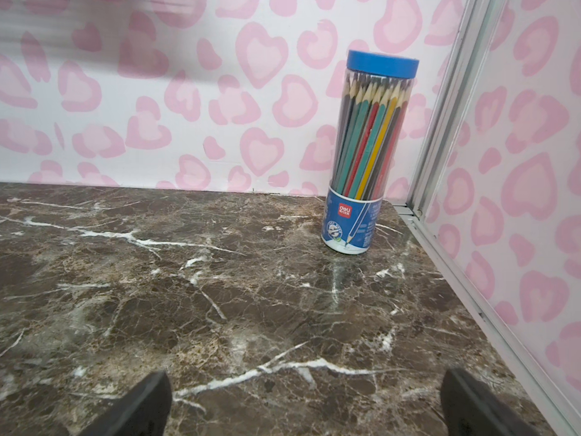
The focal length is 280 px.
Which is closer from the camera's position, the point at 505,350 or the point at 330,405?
the point at 330,405

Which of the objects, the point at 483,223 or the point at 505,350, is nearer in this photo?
the point at 505,350

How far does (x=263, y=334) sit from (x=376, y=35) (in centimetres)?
40.8

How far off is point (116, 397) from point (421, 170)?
507 millimetres

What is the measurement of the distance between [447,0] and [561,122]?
0.227 metres

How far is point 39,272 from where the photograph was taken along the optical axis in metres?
0.288

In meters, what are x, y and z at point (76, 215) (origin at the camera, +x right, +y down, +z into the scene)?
(-0.277, -0.002, 0.375)

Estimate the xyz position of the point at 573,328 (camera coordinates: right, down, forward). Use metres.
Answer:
(0.289, 0.106, 0.269)

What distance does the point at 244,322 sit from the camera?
25.4 cm

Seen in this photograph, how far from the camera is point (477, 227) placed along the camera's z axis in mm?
401

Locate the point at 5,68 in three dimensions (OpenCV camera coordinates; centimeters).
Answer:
(-38.6, -18.8, 40.2)

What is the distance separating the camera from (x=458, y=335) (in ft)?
0.850

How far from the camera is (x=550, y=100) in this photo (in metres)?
0.307

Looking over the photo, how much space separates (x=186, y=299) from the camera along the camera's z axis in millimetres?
272

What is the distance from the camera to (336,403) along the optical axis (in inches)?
7.89

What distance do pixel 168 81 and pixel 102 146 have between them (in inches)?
5.78

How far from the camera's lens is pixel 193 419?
0.612ft

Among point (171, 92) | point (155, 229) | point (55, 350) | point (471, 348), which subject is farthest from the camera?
point (171, 92)

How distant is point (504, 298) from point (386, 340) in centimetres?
21.7

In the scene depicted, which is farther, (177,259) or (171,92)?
(171,92)

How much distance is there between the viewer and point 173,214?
0.396 m

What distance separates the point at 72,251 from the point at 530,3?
599 millimetres

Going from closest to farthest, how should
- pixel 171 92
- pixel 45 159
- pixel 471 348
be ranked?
pixel 471 348 < pixel 171 92 < pixel 45 159
